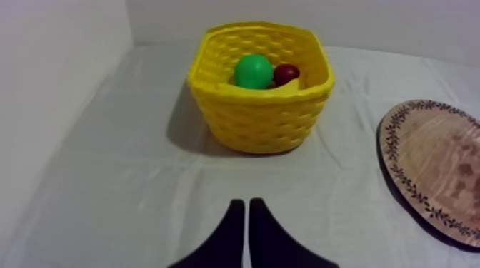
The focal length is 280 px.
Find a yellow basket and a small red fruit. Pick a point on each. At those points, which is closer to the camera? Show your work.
Yellow basket: at (261, 117), depth ≈ 32.4 cm
Small red fruit: at (286, 72), depth ≈ 46.4 cm
Comparison: 32.4 < 46.4
Answer: yellow basket
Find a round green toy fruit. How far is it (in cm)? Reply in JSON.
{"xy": [253, 70], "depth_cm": 45.2}
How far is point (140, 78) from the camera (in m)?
0.564
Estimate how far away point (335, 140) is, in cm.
39.3
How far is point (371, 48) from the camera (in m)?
0.638
